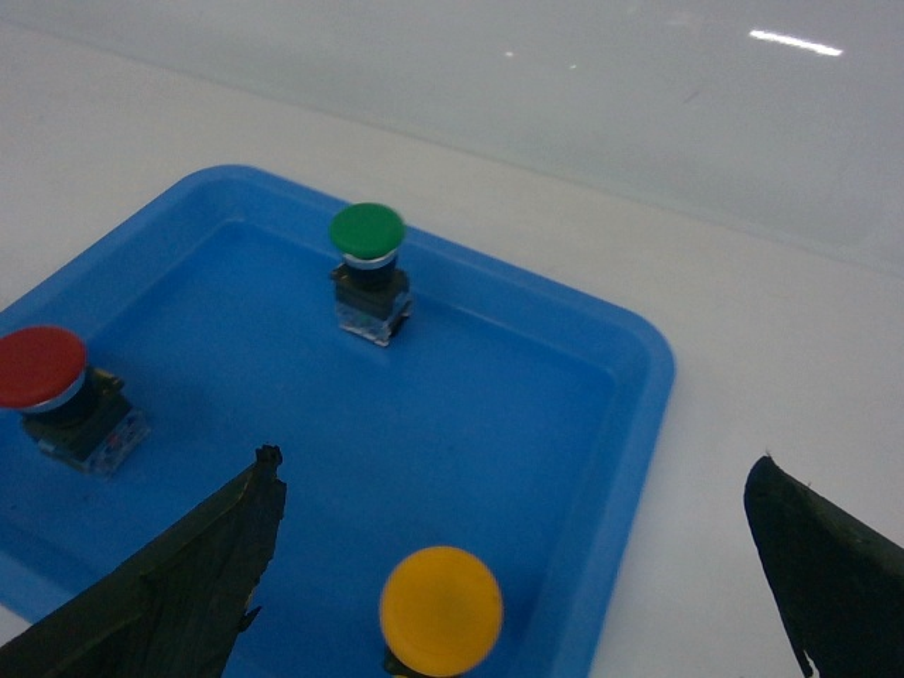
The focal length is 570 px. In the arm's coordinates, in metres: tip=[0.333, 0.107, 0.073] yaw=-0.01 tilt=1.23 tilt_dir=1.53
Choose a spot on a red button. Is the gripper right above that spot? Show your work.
Red button: pixel (41, 369)
Spot straight below the gripper: (466, 629)
Offset right in the image ≈ -0.169 m
Offset up in the image ≈ 0.087 m
Image right, in the arm's axes = (cos(yaw), sin(yaw)) = (cos(-0.01), sin(-0.01)) = (1.000, -0.010)
Image up, in the arm's axes = (-sin(yaw), cos(yaw)) = (0.010, 1.000)
Move = offset right * image right + offset up * image up = -0.169 * (1.000, -0.010) + 0.087 * (0.010, 1.000) = (-0.168, 0.089) m
Target = tip + move = (0.333, 0.107) + (-0.168, 0.089) = (0.165, 0.196) m
Length of the move = sqrt((-0.168)^2 + 0.089^2) = 0.190 m
Lined up (within 0.02 m)? 0.190 >= 0.02, so no
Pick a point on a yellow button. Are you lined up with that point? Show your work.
Yellow button: pixel (439, 610)
Spot straight below the gripper: (466, 629)
Offset right in the image ≈ -0.008 m
Offset up in the image ≈ 0.005 m
Image right, in the arm's axes = (cos(yaw), sin(yaw)) = (cos(-0.01), sin(-0.01)) = (1.000, -0.010)
Image up, in the arm's axes = (-sin(yaw), cos(yaw)) = (0.010, 1.000)
Move = offset right * image right + offset up * image up = -0.008 * (1.000, -0.010) + 0.005 * (0.010, 1.000) = (-0.008, 0.005) m
Target = tip + move = (0.333, 0.107) + (-0.008, 0.005) = (0.325, 0.112) m
Length of the move = sqrt((-0.008)^2 + 0.005^2) = 0.009 m
Lined up (within 0.02 m)? 0.009 < 0.02, so yes
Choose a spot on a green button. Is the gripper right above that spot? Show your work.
Green button: pixel (366, 232)
Spot straight below the gripper: (466, 629)
Offset right in the image ≈ -0.053 m
Offset up in the image ≈ 0.177 m
Image right, in the arm's axes = (cos(yaw), sin(yaw)) = (cos(-0.01), sin(-0.01)) = (1.000, -0.010)
Image up, in the arm's axes = (-sin(yaw), cos(yaw)) = (0.010, 1.000)
Move = offset right * image right + offset up * image up = -0.053 * (1.000, -0.010) + 0.177 * (0.010, 1.000) = (-0.051, 0.178) m
Target = tip + move = (0.333, 0.107) + (-0.051, 0.178) = (0.282, 0.285) m
Length of the move = sqrt((-0.051)^2 + 0.178^2) = 0.185 m
Lined up (within 0.02 m)? 0.185 >= 0.02, so no
